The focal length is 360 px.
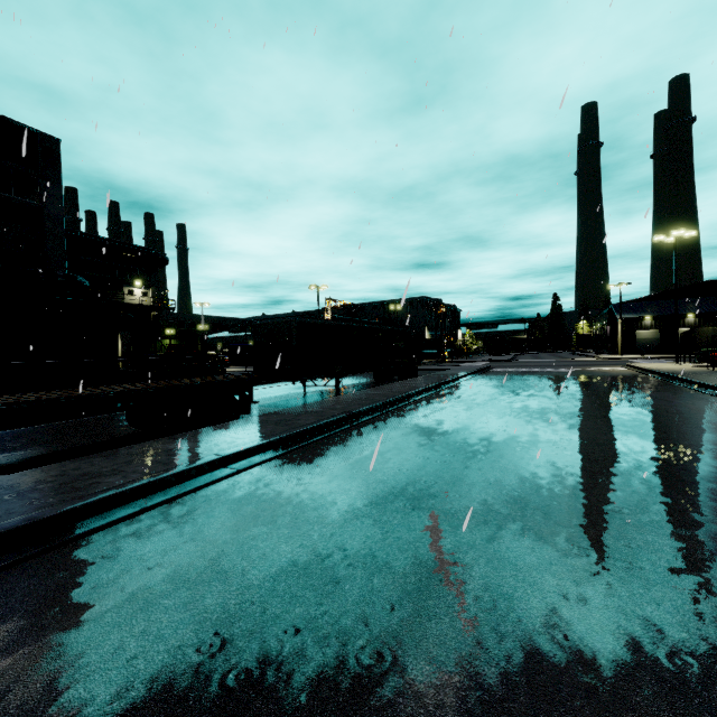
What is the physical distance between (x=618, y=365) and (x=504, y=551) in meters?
37.4

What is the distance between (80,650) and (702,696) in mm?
4256

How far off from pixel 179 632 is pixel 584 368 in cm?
3647

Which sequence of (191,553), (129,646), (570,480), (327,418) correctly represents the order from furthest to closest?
(327,418) > (570,480) > (191,553) > (129,646)

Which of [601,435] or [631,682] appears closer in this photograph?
[631,682]

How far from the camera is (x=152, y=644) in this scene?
2748mm

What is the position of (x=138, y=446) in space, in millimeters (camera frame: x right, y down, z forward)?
(-4898, 1957, 7977)

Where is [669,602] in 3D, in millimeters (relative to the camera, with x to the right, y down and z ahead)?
(2596, 2035, 2994)

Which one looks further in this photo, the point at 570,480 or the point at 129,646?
the point at 570,480

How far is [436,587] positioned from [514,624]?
697 millimetres

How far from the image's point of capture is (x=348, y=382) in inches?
1072

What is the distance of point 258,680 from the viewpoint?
2412 millimetres

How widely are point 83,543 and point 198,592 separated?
2060 millimetres

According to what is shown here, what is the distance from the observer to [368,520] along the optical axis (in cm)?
464

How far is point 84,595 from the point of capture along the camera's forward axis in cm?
336

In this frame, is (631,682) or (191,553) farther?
(191,553)

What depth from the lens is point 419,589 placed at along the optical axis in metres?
3.26

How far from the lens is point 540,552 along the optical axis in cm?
377

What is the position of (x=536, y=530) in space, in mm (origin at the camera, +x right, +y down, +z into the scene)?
(2097, 2031, 4234)

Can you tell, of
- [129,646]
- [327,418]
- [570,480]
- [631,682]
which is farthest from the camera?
[327,418]

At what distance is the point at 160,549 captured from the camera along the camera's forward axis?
412 cm

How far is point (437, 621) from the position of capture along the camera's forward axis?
288 centimetres

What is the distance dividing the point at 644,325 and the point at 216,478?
67.6m
